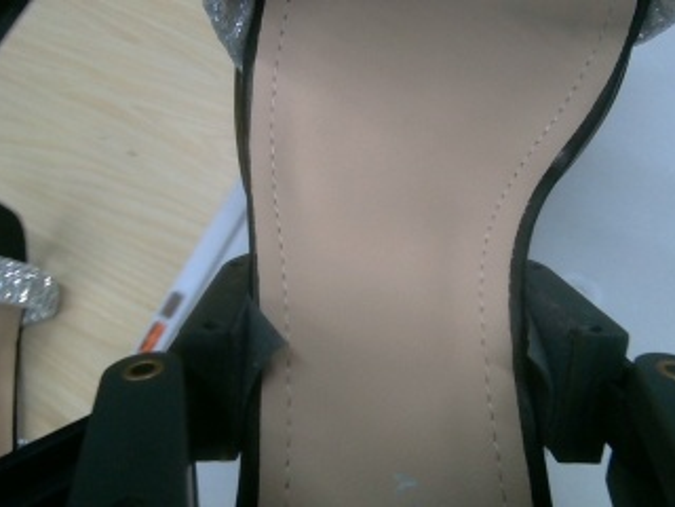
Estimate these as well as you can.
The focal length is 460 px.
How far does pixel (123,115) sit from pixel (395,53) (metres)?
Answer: I get 0.358 m.
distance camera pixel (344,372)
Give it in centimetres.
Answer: 8.0 cm from the camera.
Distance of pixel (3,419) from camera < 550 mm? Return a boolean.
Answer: True
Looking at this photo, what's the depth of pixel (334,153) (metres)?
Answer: It's roughly 0.087 m from the lens.
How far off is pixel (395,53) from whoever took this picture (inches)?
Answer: I'd say 3.5 in.
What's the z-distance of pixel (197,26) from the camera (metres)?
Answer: It's roughly 0.388 m from the lens.
